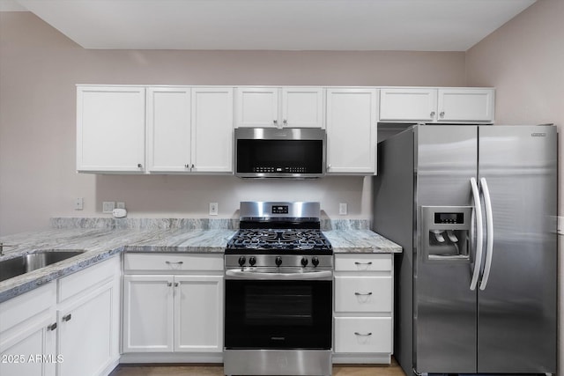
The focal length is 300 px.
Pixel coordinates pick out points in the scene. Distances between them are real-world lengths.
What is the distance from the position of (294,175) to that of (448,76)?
1.85 meters

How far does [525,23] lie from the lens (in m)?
2.22

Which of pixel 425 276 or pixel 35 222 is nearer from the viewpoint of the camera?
pixel 425 276

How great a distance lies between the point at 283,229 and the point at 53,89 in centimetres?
257

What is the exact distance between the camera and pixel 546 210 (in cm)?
191

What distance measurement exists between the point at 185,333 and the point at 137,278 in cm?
52

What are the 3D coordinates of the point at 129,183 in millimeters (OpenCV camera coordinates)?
(-1482, -43, 2912)

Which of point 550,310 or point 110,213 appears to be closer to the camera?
point 550,310

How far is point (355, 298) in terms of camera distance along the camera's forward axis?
2.15 metres

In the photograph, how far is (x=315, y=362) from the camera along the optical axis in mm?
2057

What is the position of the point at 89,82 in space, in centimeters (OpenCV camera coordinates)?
(-184, -101, 286)

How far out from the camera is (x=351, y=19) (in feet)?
7.70

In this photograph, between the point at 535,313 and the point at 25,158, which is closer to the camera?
the point at 535,313

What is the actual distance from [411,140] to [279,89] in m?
1.15

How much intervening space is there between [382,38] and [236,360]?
285cm

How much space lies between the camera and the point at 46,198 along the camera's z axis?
2.88 metres

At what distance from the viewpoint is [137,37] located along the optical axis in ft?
8.68

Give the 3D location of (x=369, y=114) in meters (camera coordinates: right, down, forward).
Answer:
(0.75, -0.63, 2.55)

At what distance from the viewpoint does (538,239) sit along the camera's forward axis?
1.92 metres

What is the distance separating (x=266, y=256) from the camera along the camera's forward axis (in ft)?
6.77

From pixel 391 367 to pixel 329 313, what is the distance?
700mm
